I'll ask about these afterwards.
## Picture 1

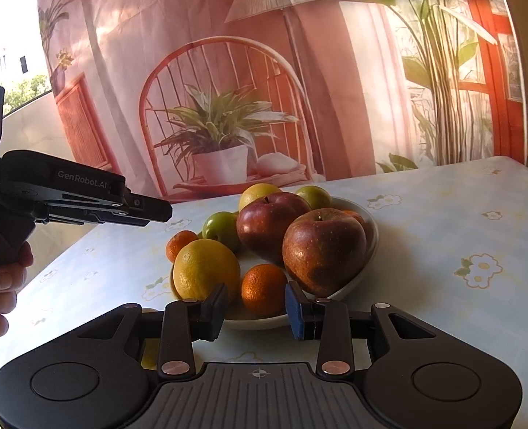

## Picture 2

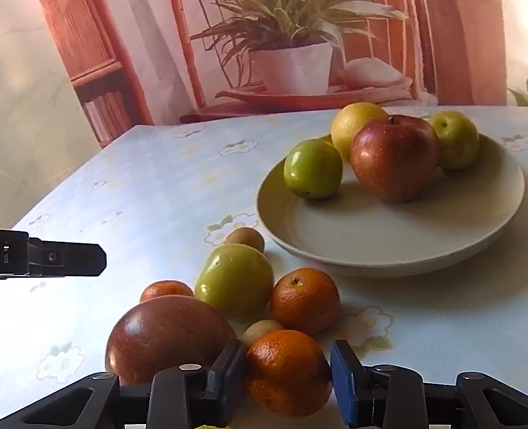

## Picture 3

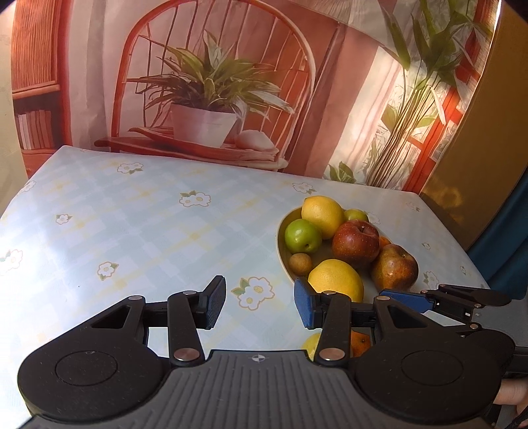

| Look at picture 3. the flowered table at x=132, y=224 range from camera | 11.1 inches. |
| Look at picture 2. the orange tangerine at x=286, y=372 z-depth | 4.8 inches. |
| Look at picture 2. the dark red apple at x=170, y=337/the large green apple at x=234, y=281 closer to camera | The dark red apple. |
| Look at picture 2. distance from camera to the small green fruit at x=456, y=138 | 10.9 inches. |
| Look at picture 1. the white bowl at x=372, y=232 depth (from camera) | 8.5 inches. |
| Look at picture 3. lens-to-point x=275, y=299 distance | 10.0 inches. |
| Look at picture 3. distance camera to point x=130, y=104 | 16.8 inches. |
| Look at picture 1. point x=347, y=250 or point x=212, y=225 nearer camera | Point x=347, y=250. |
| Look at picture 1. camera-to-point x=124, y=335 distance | 2.5 inches. |
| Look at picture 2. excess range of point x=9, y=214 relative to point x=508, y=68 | 20.0 inches. |
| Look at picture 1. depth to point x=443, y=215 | 9.7 inches. |
